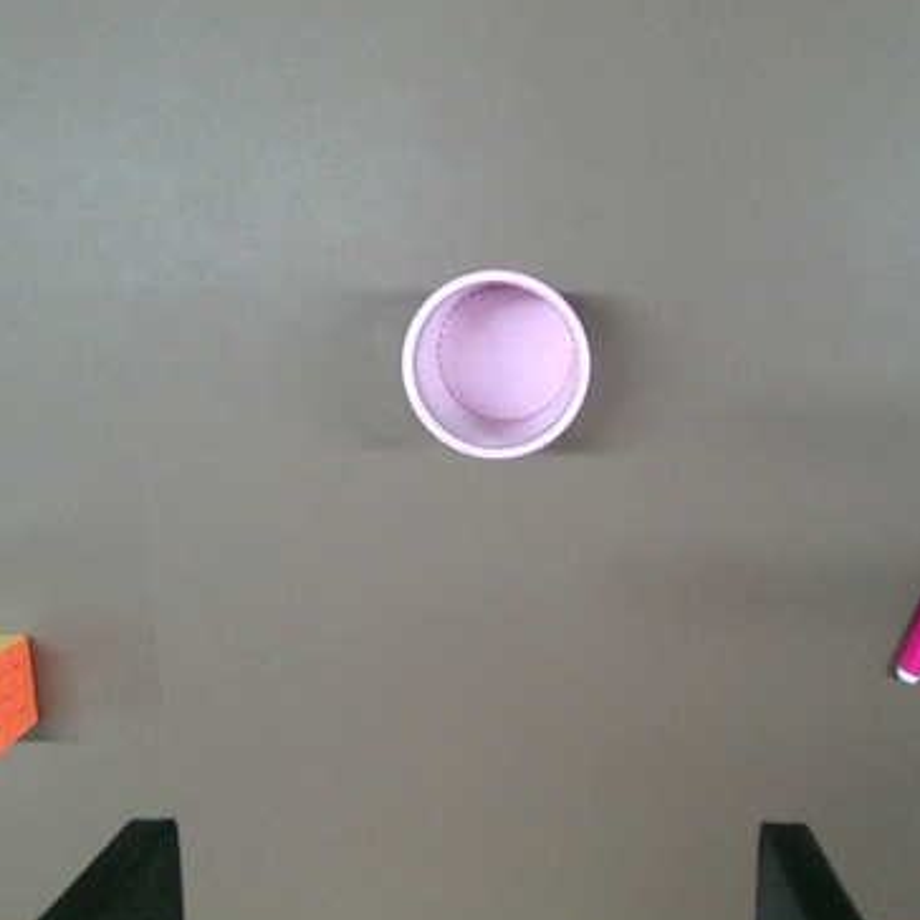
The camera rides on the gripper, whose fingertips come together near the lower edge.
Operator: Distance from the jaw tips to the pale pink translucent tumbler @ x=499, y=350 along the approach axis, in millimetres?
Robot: Roughly 406 millimetres
